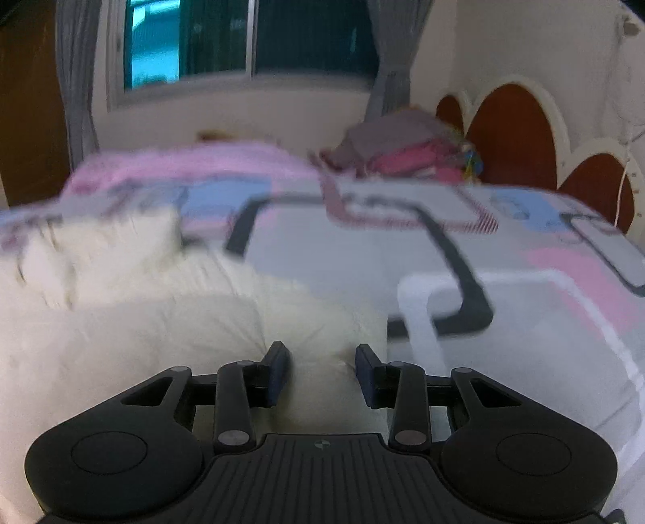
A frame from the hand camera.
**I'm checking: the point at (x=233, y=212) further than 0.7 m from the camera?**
nope

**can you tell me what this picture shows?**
a black gripper is in front of a bed with a patterned cover and some bunched-up fabric on it, with a curtained window behind.

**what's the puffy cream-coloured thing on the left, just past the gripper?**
a quilted blanket or padded jacket

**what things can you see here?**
bed, patterned cover, cream padded fabric, pink fabric, folded cloth pile, headboard, window, grey curtains, black gripper

